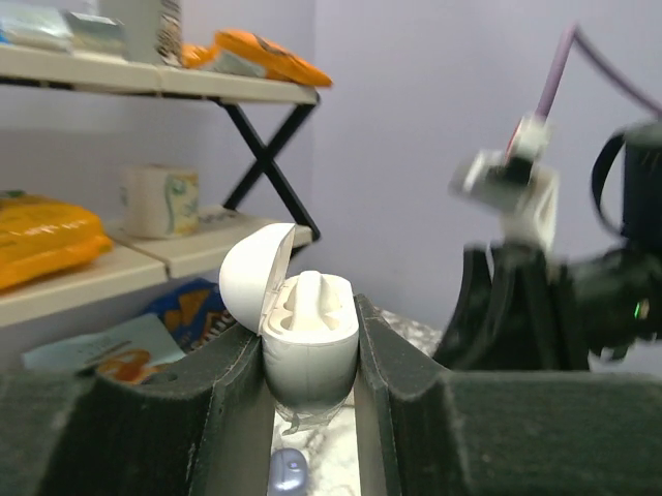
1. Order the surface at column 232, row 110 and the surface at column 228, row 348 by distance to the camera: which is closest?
the surface at column 228, row 348
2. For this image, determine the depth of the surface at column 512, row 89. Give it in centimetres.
69.1 cm
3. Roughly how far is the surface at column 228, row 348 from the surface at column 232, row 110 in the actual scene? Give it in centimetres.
68.6 cm
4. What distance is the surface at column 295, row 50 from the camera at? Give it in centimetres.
88.4 cm
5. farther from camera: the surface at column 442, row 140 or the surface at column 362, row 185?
the surface at column 362, row 185
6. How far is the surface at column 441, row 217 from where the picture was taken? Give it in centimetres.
81.9 cm
